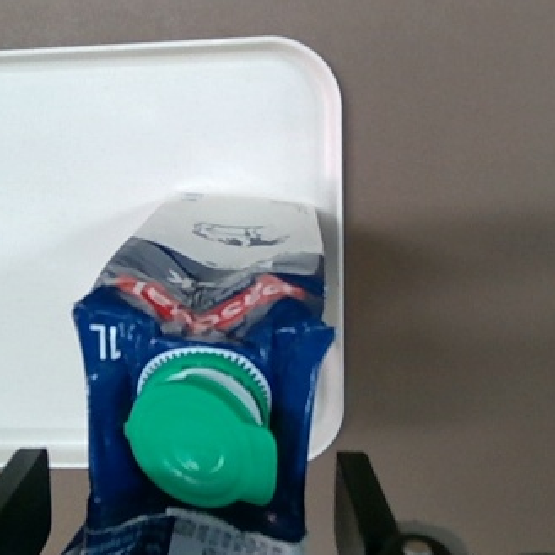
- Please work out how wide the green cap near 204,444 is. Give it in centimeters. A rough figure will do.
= 3
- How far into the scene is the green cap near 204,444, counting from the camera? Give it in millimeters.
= 141
